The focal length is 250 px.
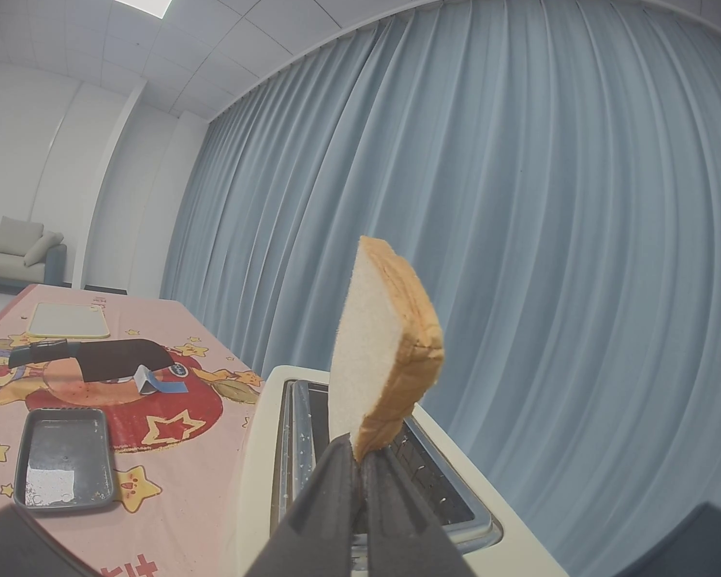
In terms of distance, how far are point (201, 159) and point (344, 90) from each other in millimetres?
2796

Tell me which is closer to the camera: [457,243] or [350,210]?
[457,243]

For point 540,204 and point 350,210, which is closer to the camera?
point 540,204

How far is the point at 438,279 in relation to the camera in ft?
2.695

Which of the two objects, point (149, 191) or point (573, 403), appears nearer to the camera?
point (573, 403)

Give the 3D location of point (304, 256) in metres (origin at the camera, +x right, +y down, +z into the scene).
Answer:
(-0.262, -0.152, 1.171)

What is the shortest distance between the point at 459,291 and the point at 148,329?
2.929 feet

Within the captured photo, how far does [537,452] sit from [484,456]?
6.67 inches

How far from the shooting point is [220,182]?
2.196 meters

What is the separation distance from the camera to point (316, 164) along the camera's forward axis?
48.98 inches

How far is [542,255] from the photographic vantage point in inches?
25.35

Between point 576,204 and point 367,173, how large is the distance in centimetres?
81.5

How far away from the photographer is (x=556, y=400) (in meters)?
0.566

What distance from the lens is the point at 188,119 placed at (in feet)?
9.653

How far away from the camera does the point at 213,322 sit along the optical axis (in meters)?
1.747

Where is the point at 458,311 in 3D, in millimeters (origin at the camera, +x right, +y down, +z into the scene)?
(310, 69, 759)

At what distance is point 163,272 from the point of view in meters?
3.099

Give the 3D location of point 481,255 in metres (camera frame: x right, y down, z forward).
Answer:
(0.383, -0.111, 0.753)

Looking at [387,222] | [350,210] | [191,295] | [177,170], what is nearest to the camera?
[387,222]

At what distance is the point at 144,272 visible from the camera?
9.472ft

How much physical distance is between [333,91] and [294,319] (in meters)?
1.378

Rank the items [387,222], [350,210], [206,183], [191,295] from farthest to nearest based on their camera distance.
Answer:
[206,183]
[191,295]
[350,210]
[387,222]

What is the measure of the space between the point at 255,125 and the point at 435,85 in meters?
1.734
